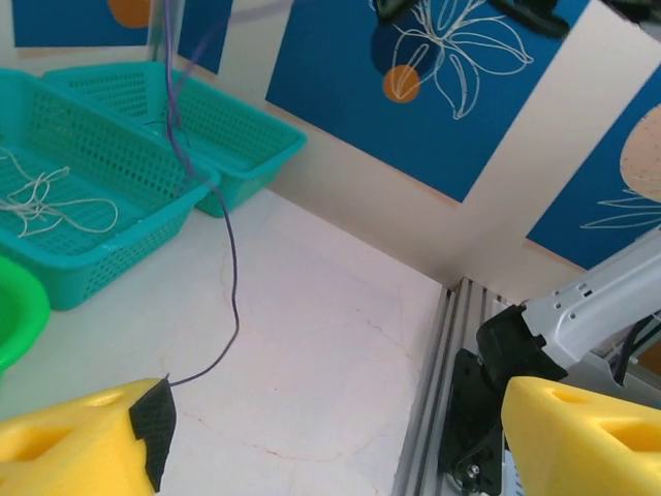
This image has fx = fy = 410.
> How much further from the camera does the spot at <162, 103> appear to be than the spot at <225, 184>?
0.225m.
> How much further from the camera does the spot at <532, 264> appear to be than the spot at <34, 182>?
0.192m.
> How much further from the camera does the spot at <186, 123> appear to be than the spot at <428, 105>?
0.128m.
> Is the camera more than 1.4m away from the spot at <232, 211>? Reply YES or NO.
NO.
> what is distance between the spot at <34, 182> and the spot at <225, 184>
0.244m.
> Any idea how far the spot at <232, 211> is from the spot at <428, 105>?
0.366m.
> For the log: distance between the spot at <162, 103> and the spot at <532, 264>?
0.761m.
